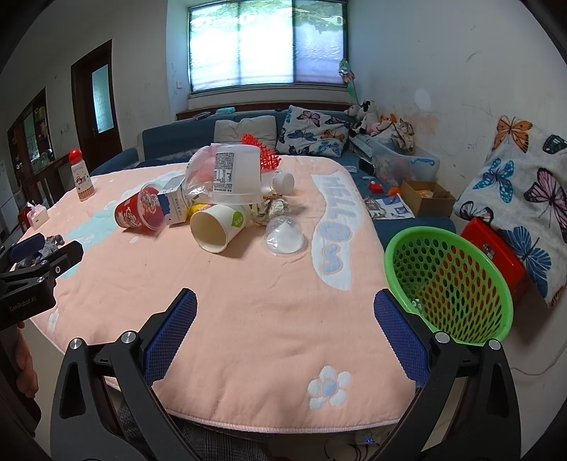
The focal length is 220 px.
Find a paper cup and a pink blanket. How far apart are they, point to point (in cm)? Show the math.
Paper cup: at (215, 226), depth ≈ 30.7 cm
Pink blanket: at (284, 348), depth ≈ 19.8 cm
Gap in the image plane ≈ 16.0 cm
Depth gap = 30.7 − 19.8 = 10.9 cm
Distance = √(gap in the image plane² + depth gap²) = √(16.0² + 10.9²) = 19.4 cm
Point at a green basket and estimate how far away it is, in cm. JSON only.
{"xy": [432, 266], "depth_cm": 39.3}
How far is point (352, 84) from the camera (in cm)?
183.3
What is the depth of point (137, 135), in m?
1.83
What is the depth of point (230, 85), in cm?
230.4
